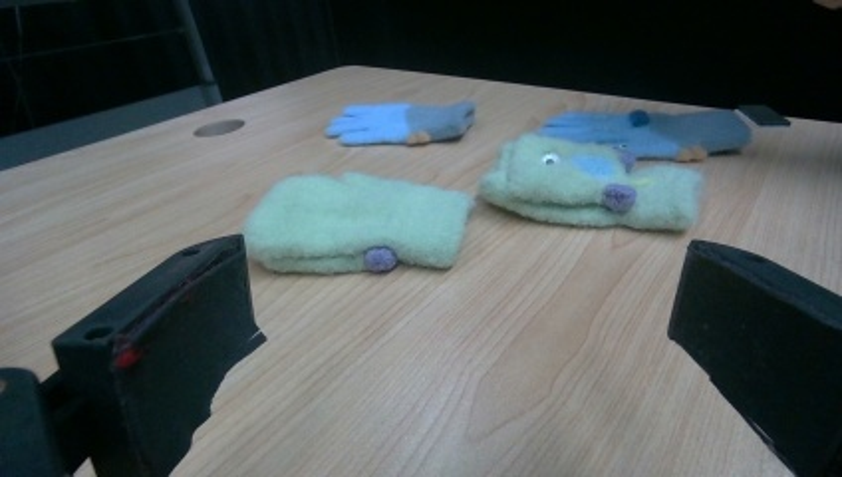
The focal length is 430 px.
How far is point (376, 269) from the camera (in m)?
0.212
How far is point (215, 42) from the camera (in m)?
1.555
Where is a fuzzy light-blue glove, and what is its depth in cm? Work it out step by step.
Pixel: (390, 124)
Edges: (328, 125), (471, 122)
Apparent span = sqrt((471 - 328)**2 + (125 - 122)**2) = 143 px
Actual span ~ 12.8 cm
Distance = focal length * actual span / apparent span = 430 * 12.8 / 143 = 38.5 cm
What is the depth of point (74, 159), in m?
0.392
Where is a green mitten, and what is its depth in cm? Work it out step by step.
Pixel: (354, 223)
Edges: (245, 227), (465, 218)
Apparent span = sqrt((465 - 245)**2 + (227 - 218)**2) = 220 px
Actual span ~ 11.1 cm
Distance = focal length * actual span / apparent span = 430 * 11.1 / 220 = 21.7 cm
